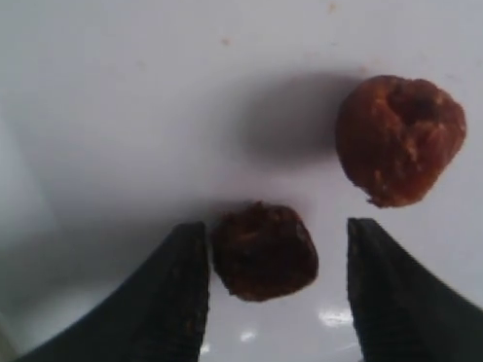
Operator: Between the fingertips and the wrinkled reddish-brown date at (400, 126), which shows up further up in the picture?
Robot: the wrinkled reddish-brown date at (400, 126)
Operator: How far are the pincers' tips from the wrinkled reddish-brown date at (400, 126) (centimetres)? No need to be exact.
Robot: about 5 centimetres
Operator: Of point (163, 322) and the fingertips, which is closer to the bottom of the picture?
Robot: point (163, 322)
